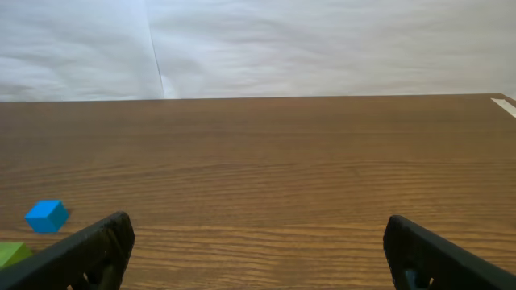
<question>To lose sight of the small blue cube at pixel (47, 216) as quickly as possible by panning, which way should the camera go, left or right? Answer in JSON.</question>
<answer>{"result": "right"}</answer>
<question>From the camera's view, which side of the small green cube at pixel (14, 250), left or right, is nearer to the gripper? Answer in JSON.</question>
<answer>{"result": "right"}</answer>
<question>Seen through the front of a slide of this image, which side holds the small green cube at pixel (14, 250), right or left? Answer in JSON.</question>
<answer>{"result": "left"}</answer>
